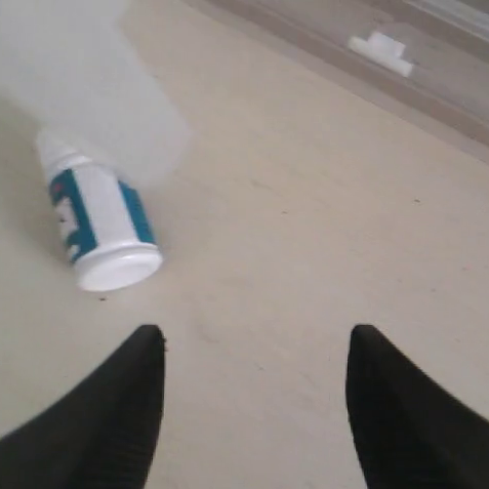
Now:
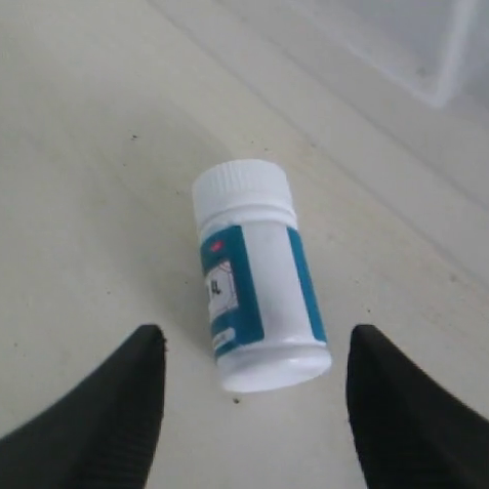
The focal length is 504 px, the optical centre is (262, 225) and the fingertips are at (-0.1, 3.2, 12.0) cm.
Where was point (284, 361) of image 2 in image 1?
[118, 260]
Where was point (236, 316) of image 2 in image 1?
[78, 235]
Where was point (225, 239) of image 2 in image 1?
[63, 180]
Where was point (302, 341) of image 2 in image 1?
[129, 244]
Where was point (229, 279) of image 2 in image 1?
[70, 210]
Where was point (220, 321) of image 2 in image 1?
[68, 240]
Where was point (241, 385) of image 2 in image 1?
[95, 284]
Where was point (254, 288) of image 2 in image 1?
[89, 213]
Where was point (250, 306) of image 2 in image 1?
[86, 226]
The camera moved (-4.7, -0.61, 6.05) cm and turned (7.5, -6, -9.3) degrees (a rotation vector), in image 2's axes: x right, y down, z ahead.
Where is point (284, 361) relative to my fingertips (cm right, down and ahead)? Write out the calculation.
Same point in image 1: (118, 260)
Lens distortion: small
Corrected for the turn = (118, 260) rotated by (-7.5, 6, 9.3) degrees = (163, 306)
Shift in x = 163 − 284 = -121 px
Pixels from centre = 163 − 262 = -99 px
Depth = (focal length × move right − pixels from centre × move ahead) ÷ shift = (504 × (-4.7) − (-99) × 6.05) ÷ (-121) = (-2368.8 − (-598.95)) ÷ (-121) = -1769.85 ÷ (-121) = 14.6 cm
Right of the camera = (x − centre x) × depth ÷ focal length = (284 − 262) × 14.6 ÷ 504 = 0.6 cm
Down from the camera = (y − centre y) × depth ÷ focal length = (361 − 225) × 14.6 ÷ 504 = 3.9 cm
From the fingertips = (right, down, depth) − fingertips = (0.6, 3.9, 14.6) − (-0.1, 3.2, 12.0) = (0.7, 0.7, 2.6) cm
Between the fingers? no
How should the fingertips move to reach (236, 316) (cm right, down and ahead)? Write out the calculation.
Same point in image 1: (78, 235)
Lens distortion: small
Corrected for the turn = (78, 235) rotated by (-7.5, 6, 9.3) degrees = (130, 275)
Shift in x = 130 − 236 = -106 px
Pixels from centre = 130 − 262 = -132 px
Depth = (focal length × move right − pixels from centre × move ahead) ÷ shift = (504 × (-4.7) − (-132) × 6.05) ÷ (-106) = (-2368.8 − (-798.6)) ÷ (-106) = -1570.2 ÷ (-106) = 14.8 cm
Right of the camera = (x − centre x) × depth ÷ focal length = (236 − 262) × 14.8 ÷ 504 = -0.8 cm
Down from the camera = (y − centre y) × depth ÷ focal length = (316 − 225) × 14.8 ÷ 504 = 2.7 cm
From the fingertips = (right, down, depth) − fingertips = (-0.8, 2.7, 14.8) − (-0.1, 3.2, 12.0) = (-0.7, -0.5, 2.8) cm
Between the fingers? no
